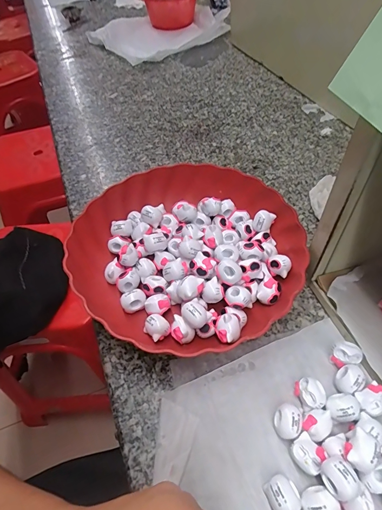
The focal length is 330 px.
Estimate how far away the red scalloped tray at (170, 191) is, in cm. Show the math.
Edge pixels: (64, 260), (308, 260)
Physical span ≈ 27.3 cm
Span in the image = 308 - 64 = 244 px
Distance = focal length × physical span / span in the image = 330 × 27.3 / 244 = 36.9 cm
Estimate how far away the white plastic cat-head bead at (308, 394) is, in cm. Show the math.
Edge pixels: (308, 377), (308, 410)
Physical span ≈ 2.8 cm
Span in the image = 410 - 377 = 33 px
Distance = focal length × physical span / span in the image = 330 × 2.8 / 33 = 28.0 cm
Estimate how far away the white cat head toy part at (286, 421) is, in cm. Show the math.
Edge pixels: (287, 403), (287, 440)
Physical span ≈ 3.0 cm
Span in the image = 440 - 403 = 37 px
Distance = focal length × physical span / span in the image = 330 × 3.0 / 37 = 26.8 cm
